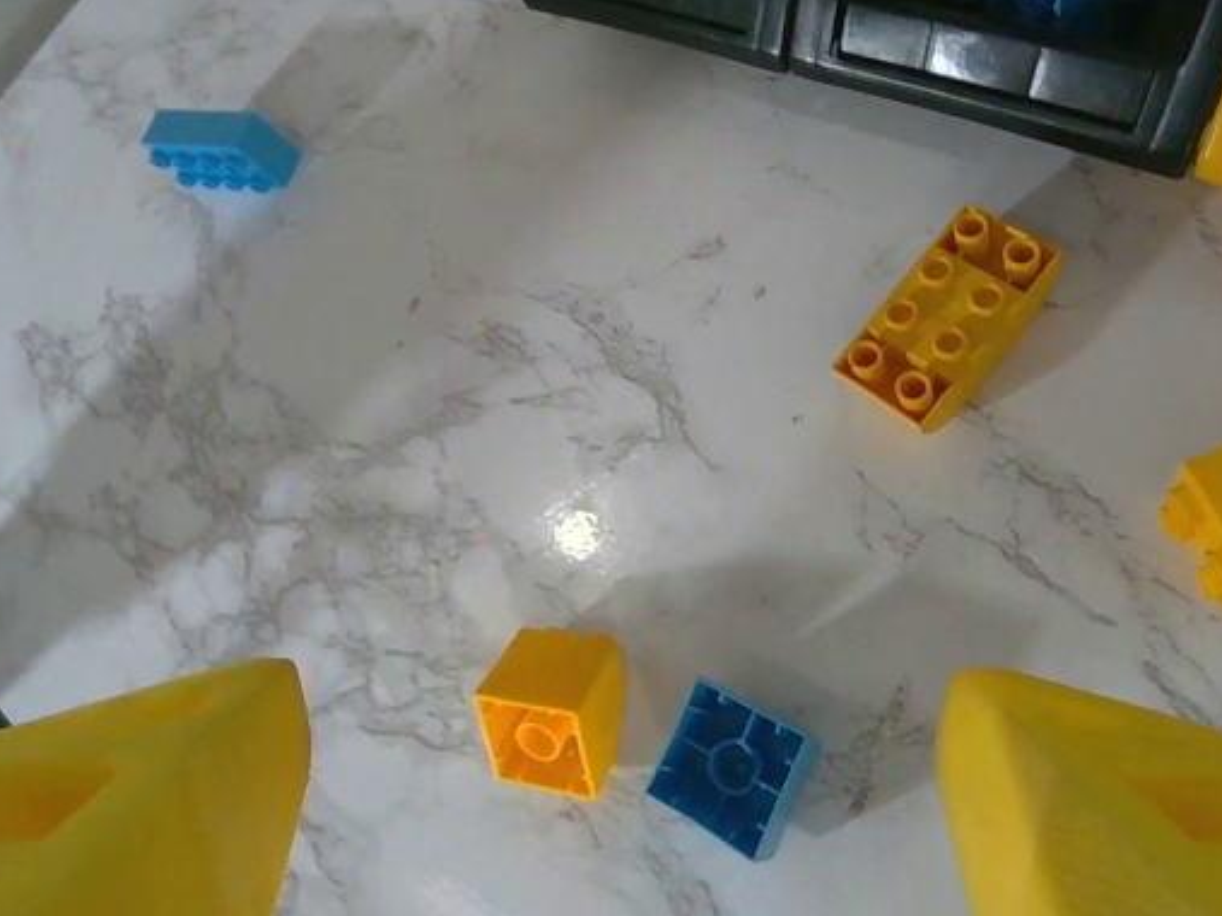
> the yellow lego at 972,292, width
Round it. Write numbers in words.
Three centimetres
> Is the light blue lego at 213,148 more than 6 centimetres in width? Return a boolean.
False
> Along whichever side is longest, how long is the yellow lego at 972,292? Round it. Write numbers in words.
Six centimetres
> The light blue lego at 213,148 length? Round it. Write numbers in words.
Seven centimetres
